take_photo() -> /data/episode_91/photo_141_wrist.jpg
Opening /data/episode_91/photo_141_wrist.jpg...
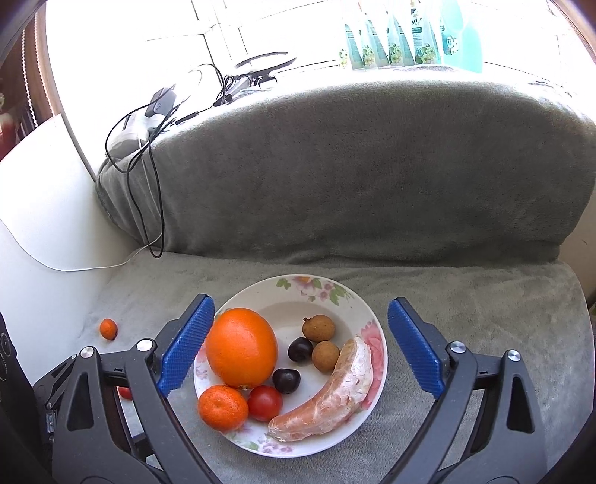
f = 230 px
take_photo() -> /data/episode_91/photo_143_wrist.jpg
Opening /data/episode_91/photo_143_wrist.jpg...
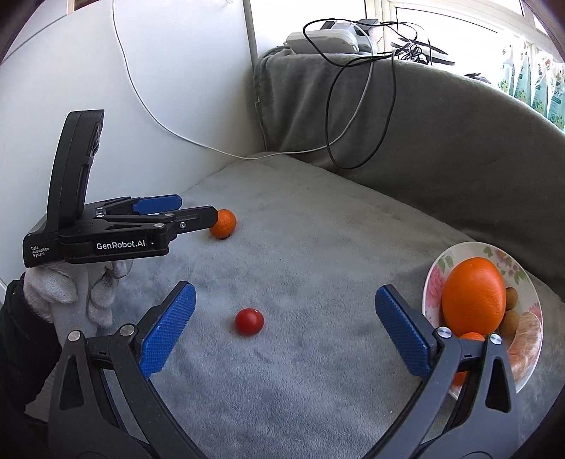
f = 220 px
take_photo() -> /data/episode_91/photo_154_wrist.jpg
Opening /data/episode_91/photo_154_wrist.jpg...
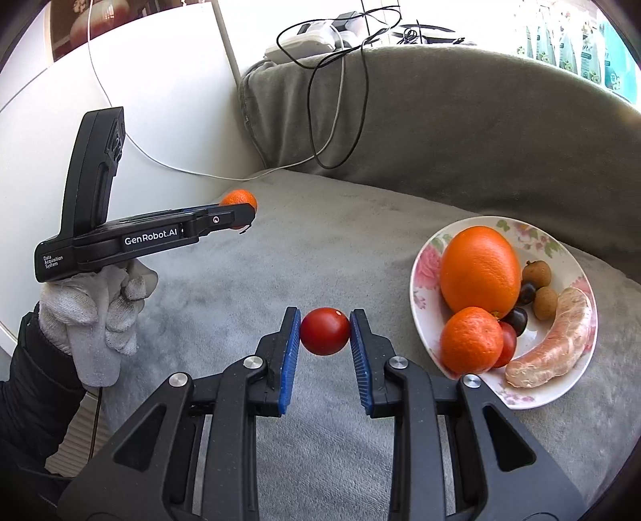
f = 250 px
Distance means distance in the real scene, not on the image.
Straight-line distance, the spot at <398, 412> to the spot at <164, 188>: 0.431 m.
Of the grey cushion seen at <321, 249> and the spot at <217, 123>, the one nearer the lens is the grey cushion seen at <321, 249>.
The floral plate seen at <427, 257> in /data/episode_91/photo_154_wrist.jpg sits 0.193 m from the camera.
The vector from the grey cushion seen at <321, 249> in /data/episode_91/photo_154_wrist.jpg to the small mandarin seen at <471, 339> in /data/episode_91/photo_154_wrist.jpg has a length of 0.186 m.
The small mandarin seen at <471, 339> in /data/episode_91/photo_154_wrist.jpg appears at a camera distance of 0.109 m.
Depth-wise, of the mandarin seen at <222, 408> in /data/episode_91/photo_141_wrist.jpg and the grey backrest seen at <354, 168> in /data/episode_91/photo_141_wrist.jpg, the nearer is the mandarin.
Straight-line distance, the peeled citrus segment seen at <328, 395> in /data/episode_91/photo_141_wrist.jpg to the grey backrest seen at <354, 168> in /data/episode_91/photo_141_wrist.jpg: 0.191 m.
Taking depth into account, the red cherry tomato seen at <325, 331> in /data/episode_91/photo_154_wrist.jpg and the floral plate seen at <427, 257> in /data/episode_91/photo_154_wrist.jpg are 0.125 m apart.
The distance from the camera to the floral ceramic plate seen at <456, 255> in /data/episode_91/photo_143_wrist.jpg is 0.174 m.
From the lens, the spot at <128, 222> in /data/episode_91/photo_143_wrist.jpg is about 0.119 m away.
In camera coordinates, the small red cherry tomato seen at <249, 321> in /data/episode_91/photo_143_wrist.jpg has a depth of 0.169 m.
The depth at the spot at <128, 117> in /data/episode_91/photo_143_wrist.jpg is 0.232 m.
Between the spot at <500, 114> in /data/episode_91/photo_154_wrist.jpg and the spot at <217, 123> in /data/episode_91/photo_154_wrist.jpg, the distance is 0.438 m.
